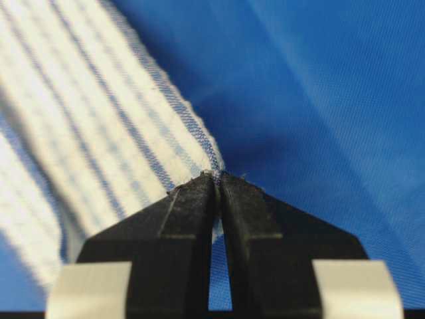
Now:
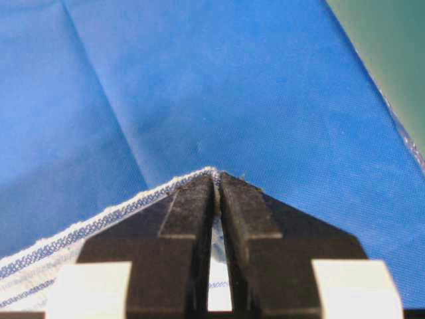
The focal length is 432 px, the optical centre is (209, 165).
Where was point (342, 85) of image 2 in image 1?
out of view
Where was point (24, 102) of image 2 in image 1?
out of view
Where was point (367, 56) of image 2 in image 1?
out of view
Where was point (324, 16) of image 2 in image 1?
out of view
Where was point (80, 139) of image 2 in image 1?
out of view
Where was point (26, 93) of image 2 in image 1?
out of view
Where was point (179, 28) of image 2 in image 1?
out of view
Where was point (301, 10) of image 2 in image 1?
out of view
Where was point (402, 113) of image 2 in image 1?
out of view
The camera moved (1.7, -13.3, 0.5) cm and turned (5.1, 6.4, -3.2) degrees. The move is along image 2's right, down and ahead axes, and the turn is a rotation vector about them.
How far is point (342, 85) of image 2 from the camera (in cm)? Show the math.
Match in image 1: out of view, so can't triangulate
Estimated depth: about 28.4 cm
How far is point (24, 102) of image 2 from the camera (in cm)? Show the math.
Match in image 1: out of view, so can't triangulate
Estimated depth: about 27.3 cm
